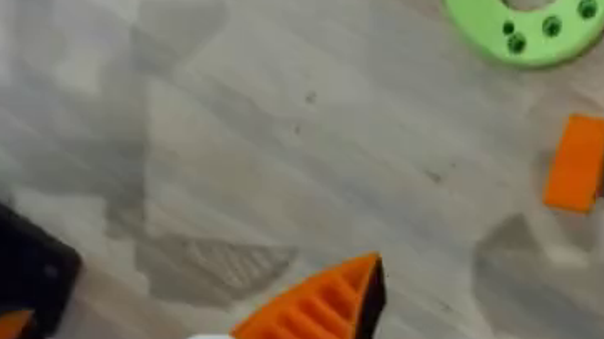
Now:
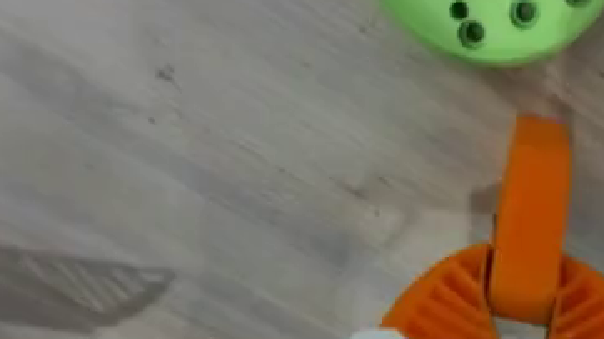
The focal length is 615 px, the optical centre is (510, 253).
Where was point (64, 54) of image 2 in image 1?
[246, 89]
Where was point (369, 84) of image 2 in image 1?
[448, 95]
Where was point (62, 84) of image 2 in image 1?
[241, 110]
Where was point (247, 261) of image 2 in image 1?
[352, 239]
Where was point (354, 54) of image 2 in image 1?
[438, 74]
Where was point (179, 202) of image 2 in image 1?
[307, 193]
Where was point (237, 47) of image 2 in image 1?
[360, 75]
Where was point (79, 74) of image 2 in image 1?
[253, 102]
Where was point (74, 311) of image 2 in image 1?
[219, 288]
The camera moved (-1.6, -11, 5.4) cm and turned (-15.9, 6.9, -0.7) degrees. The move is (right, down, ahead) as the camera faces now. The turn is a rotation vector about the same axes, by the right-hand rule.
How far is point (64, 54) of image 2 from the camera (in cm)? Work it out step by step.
Match in image 1: (246, 89)
Lens distortion: small
Without the rotation = (246, 89) rotated by (15.9, -6.9, 0.7) degrees = (113, -138)
Disparity in y = -138 - 54 = -192 px
Pixels from centre = -138 - 253 = -391 px
Depth = (focal length * move down - pixels from centre * move ahead) / disparity = (615 * (-11) - (-391) * 5.4) / (-192) = (-6765 - (-2111.4)) / (-192) = -4653.6 / (-192) = 24.2 cm
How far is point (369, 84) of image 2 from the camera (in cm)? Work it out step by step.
Match in image 1: (448, 95)
Lens distortion: small
Without the rotation = (448, 95) rotated by (15.9, -6.9, 0.7) degrees = (362, -114)
Disparity in y = -114 - 84 = -198 px
Pixels from centre = -114 - 253 = -367 px
Depth = (focal length * move down - pixels from centre * move ahead) / disparity = (615 * (-11) - (-367) * 5.4) / (-198) = (-6765 - (-1981.8)) / (-198) = -4783.2 / (-198) = 24.2 cm
